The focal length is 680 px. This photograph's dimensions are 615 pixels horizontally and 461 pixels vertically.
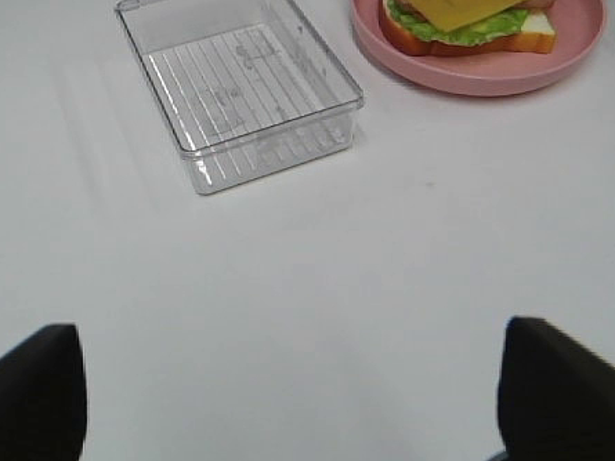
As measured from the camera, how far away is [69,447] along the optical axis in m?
0.113

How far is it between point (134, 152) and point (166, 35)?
0.422 feet

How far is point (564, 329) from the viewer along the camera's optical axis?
40.8 centimetres

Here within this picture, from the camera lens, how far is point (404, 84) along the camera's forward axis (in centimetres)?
54.5

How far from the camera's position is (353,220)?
0.460 m

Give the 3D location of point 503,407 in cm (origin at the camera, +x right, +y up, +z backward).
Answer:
(3.4, -3.1, -12.3)

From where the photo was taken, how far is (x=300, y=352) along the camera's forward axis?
0.399 m

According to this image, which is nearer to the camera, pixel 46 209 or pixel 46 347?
pixel 46 347

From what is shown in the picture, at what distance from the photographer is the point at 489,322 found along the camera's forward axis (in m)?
0.411

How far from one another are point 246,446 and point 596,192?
0.289m

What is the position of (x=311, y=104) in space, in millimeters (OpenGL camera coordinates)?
(3, 99, -530)

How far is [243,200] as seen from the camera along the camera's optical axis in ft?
1.543

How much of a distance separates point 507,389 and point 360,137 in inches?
15.79

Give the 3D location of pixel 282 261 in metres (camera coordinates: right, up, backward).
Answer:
(-0.016, -0.020, -0.438)

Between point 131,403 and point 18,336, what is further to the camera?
point 18,336

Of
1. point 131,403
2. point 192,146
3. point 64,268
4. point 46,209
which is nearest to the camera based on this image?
point 131,403

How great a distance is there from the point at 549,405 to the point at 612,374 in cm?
1.1

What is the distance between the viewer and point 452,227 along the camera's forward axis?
1.493 ft

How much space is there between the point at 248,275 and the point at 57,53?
28.8 centimetres

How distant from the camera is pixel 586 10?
0.567 m

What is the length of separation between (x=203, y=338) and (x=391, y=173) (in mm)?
180

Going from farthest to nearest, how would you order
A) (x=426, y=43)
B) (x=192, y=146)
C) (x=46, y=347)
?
(x=426, y=43)
(x=192, y=146)
(x=46, y=347)

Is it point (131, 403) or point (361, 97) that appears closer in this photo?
point (131, 403)
